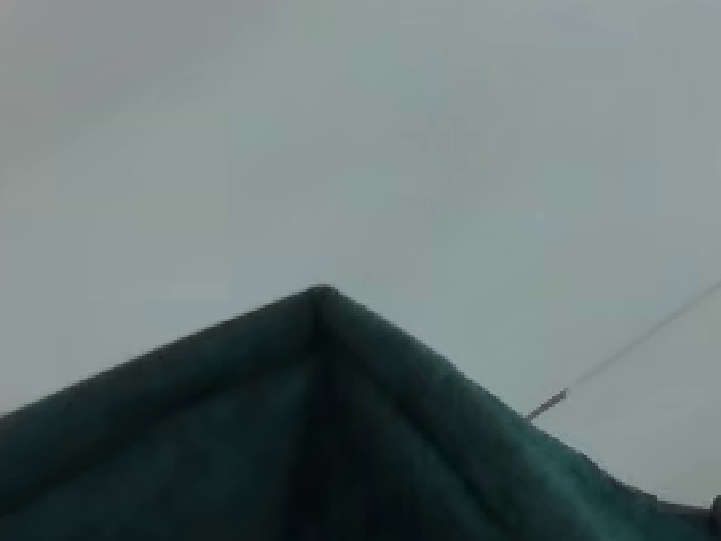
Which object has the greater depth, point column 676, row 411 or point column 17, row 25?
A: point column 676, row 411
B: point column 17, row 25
A
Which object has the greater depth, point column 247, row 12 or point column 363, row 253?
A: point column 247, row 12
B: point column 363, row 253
B
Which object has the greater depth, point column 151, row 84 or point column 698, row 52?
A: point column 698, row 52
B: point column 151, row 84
A
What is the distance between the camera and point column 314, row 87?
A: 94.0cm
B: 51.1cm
B
